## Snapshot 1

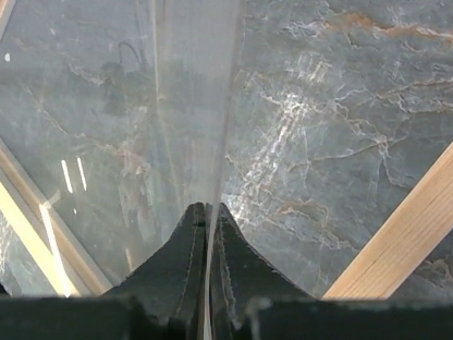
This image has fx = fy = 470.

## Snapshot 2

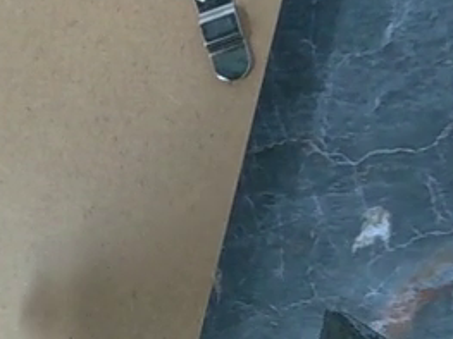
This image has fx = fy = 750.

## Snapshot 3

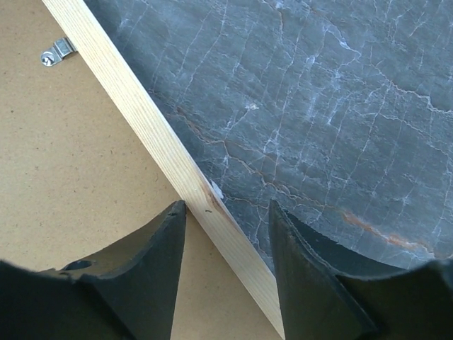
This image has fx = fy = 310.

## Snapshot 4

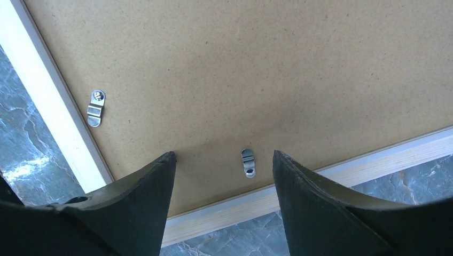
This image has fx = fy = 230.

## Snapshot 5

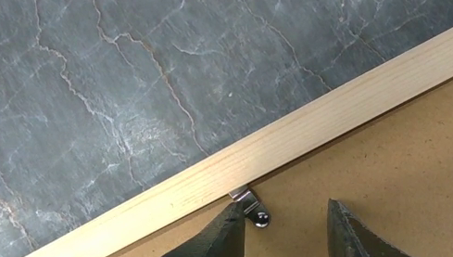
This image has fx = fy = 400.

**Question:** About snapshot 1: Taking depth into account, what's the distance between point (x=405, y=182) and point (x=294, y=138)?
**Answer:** 2.1 inches.

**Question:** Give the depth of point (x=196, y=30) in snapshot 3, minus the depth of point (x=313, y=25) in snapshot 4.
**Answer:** 1.0 inches.

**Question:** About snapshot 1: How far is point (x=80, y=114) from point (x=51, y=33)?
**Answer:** 2.5 inches.

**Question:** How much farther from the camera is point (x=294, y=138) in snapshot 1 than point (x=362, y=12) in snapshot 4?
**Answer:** 3.0 inches.

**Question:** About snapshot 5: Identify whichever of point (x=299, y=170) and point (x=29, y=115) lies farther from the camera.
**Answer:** Point (x=29, y=115).

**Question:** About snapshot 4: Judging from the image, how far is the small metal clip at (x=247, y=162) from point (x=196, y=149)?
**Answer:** 1.4 inches.

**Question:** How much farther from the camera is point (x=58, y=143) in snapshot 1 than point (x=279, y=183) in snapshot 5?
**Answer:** 6.0 inches.

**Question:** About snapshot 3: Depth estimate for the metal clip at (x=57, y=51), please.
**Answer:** 5.8 inches.

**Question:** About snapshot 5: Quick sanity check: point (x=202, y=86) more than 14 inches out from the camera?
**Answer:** No.

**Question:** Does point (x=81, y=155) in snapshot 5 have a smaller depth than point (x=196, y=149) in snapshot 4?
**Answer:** No.

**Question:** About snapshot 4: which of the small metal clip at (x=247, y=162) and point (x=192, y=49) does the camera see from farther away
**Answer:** The small metal clip at (x=247, y=162).

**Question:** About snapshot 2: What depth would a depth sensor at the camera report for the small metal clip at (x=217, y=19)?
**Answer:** 6.1 inches.

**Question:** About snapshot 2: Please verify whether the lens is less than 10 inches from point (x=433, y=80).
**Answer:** Yes.

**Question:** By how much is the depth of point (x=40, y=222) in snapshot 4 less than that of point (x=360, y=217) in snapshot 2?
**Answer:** 5.0 inches.

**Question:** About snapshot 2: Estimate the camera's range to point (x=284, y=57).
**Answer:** 6.8 inches.

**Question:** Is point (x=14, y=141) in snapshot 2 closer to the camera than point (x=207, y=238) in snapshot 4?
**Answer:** Yes.

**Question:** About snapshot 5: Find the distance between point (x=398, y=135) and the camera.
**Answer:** 5.9 inches.

